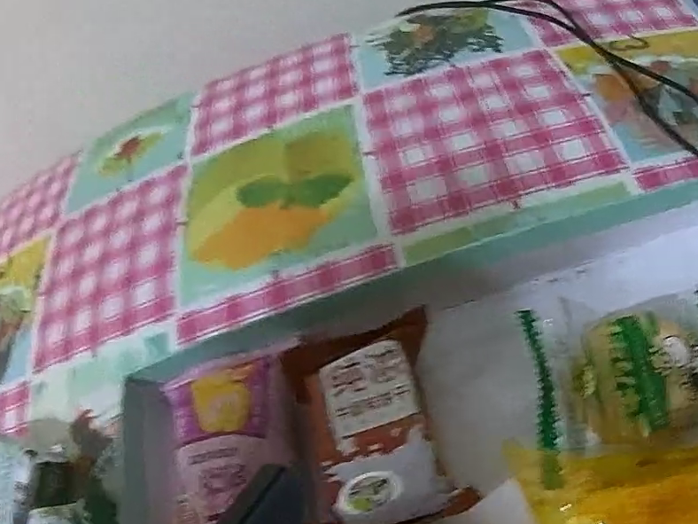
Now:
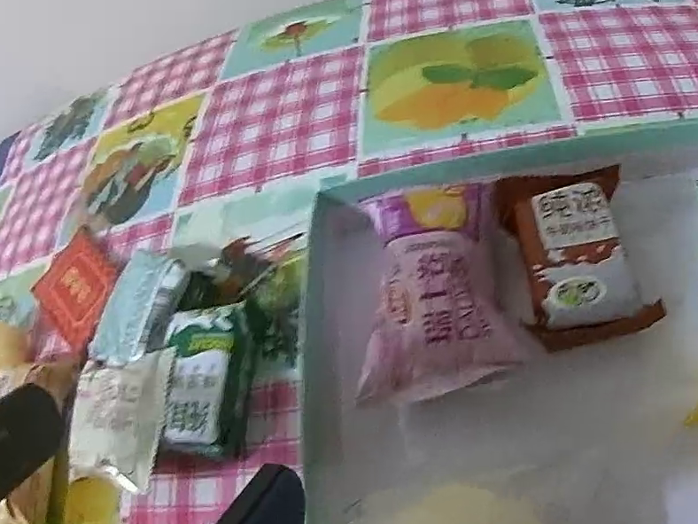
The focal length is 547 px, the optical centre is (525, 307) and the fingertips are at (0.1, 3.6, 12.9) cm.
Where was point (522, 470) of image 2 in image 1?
out of view
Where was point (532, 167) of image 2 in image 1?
[329, 321]
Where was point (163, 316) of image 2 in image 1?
[22, 512]
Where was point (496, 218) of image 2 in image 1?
[292, 392]
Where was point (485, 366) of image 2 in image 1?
out of view
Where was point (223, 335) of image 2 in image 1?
out of view
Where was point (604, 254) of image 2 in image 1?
[399, 440]
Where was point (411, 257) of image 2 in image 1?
[194, 472]
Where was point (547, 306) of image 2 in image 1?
[339, 512]
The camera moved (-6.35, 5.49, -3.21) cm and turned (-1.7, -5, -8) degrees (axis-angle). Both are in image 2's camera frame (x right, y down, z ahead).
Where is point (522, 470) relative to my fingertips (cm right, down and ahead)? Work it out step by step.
Match in image 1: out of view, so can't triangulate
Estimated depth ≈ 19.8 cm
Right of the camera ≈ -0.1 cm
Down from the camera ≈ 6.1 cm
Offset = (right, down, depth) - fingertips = (-0.1, 6.1, 19.8) - (0.1, 3.6, 12.9) = (-0.2, 2.5, 6.9) cm
Would closing now pinch that exact spot? no
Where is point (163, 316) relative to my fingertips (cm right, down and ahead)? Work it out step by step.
Match in image 1: (22, 512)
Lens distortion: too large to triangulate
Estimated depth ≈ 21.6 cm
Right of the camera ≈ -17.0 cm
Down from the camera ≈ 0.4 cm
Offset = (right, down, depth) - fingertips = (-17.0, 0.4, 21.6) - (0.1, 3.6, 12.9) = (-17.1, -3.2, 8.7) cm
Would closing now pinch that exact spot? no
